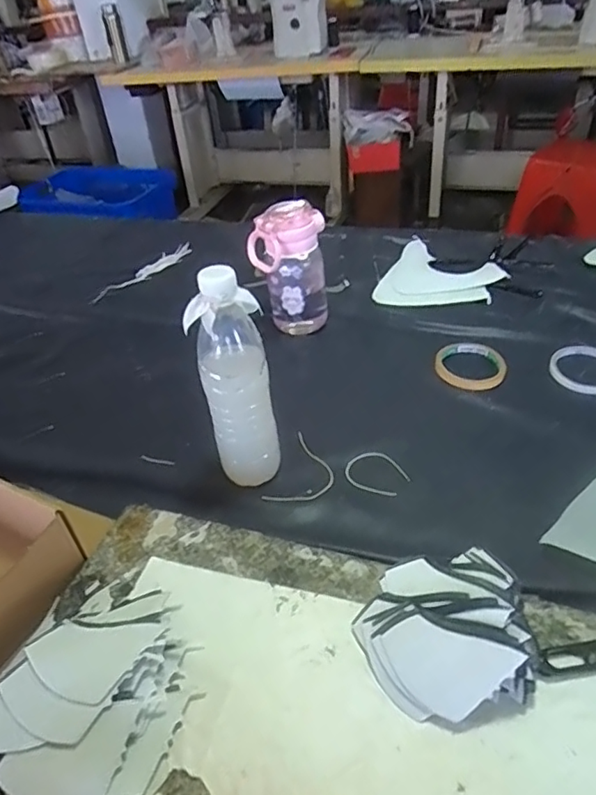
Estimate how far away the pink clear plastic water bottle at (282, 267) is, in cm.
77.4
